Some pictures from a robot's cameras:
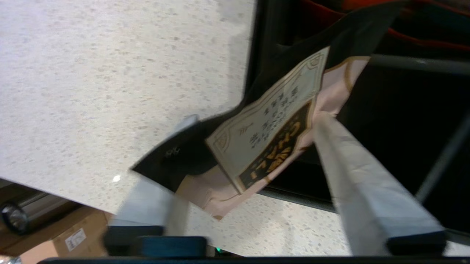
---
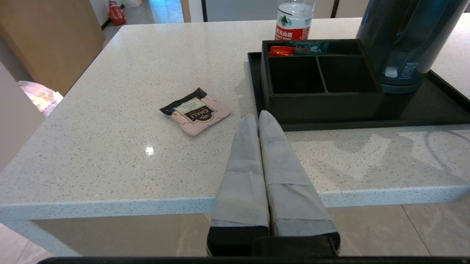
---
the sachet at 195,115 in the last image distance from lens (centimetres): 37.8
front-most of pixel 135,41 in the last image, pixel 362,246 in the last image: pixel 135,41 in the last image
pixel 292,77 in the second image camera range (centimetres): 36.5
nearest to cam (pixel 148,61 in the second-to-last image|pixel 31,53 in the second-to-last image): pixel 148,61 in the second-to-last image
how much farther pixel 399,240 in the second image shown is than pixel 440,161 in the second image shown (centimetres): 72.4
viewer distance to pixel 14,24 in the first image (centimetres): 23.9
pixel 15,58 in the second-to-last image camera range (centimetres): 25.1
